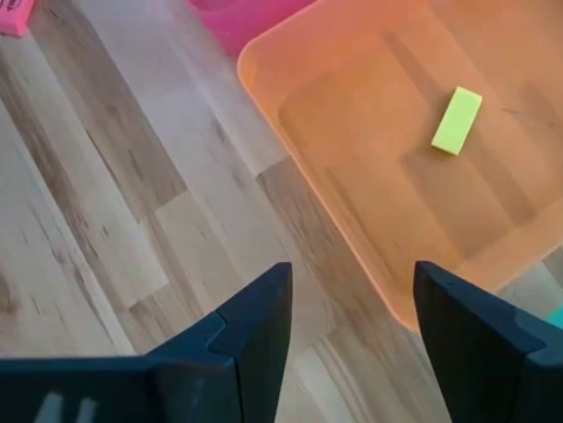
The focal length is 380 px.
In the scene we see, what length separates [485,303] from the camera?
7.3 centimetres

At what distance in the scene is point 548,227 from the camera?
240mm

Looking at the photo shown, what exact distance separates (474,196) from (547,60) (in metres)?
0.115

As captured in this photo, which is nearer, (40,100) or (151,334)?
(151,334)

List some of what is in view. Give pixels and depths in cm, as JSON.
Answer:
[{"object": "orange bin", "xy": [338, 166], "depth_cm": 26.7}, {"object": "yellow eraser", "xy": [455, 121], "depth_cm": 25.0}]

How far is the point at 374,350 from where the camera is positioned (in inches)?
9.77

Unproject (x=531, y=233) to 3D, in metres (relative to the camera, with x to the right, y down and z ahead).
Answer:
(0.172, 0.015, 0.241)

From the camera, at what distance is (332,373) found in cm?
25.0

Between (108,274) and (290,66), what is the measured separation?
19.3 centimetres

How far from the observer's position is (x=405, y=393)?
0.794ft

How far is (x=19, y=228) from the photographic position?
29.3 cm

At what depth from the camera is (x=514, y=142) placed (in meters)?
0.250

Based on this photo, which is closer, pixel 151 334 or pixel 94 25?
pixel 151 334

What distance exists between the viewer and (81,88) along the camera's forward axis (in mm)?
304

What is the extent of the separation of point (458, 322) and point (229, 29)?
0.748 feet

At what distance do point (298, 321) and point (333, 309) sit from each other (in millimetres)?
25

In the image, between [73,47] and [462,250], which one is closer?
[462,250]

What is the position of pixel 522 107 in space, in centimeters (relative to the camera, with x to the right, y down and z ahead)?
(17.2, -7.4, 25.2)
